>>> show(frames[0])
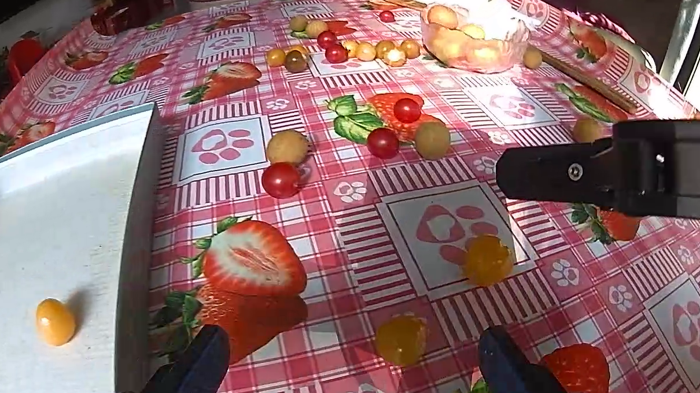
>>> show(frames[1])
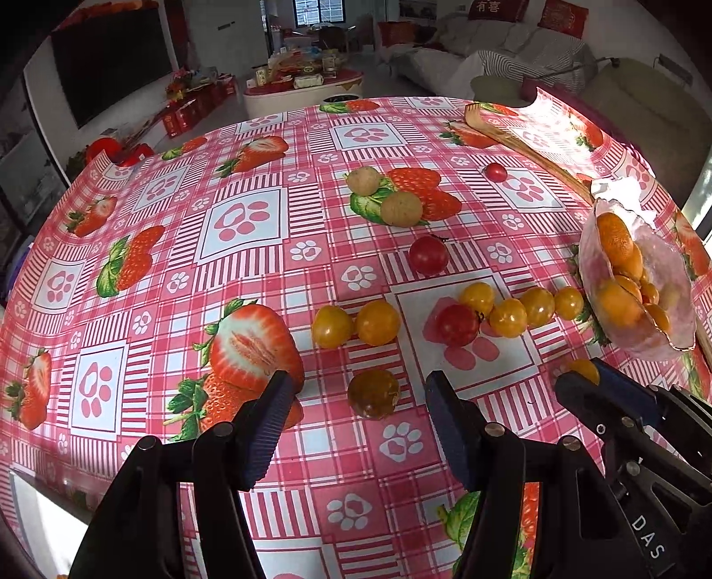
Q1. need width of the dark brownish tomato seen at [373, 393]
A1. About 0.022 meters.

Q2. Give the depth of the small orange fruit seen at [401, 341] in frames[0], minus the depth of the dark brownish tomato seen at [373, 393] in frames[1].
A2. 0.027 meters.

